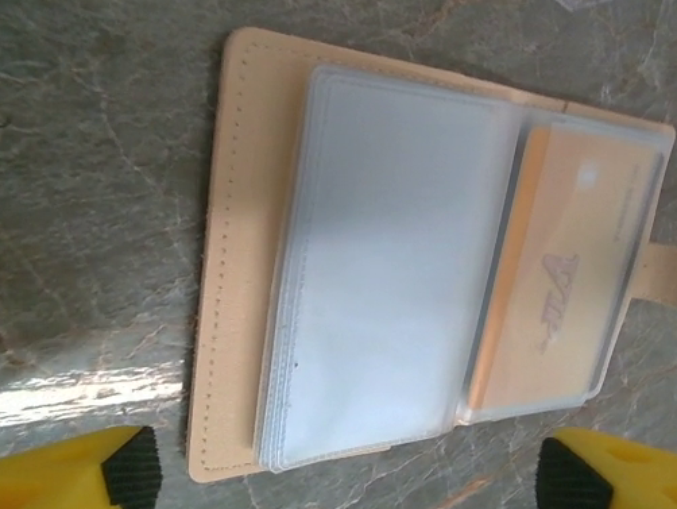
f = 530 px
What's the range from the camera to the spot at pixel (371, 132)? roughly 12.0 centimeters
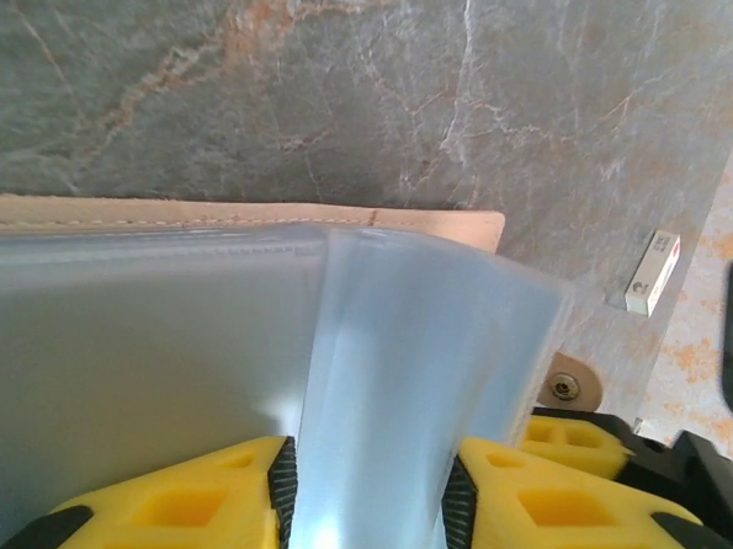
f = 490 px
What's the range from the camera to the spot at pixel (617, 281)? roughly 31.0 centimeters
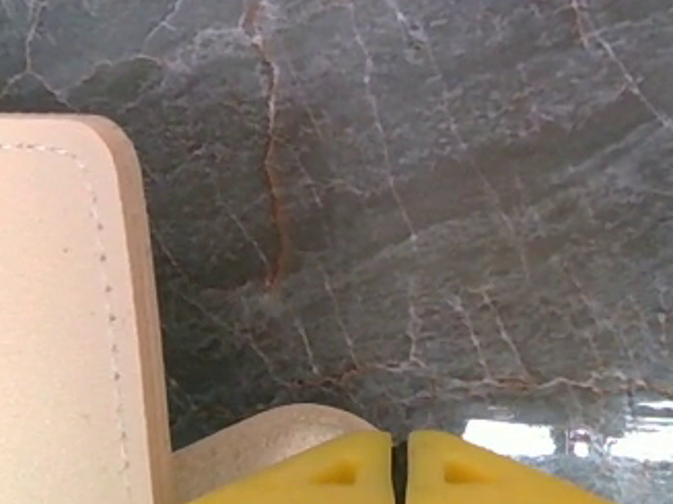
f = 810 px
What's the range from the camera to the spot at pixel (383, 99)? roughly 9.8 centimeters
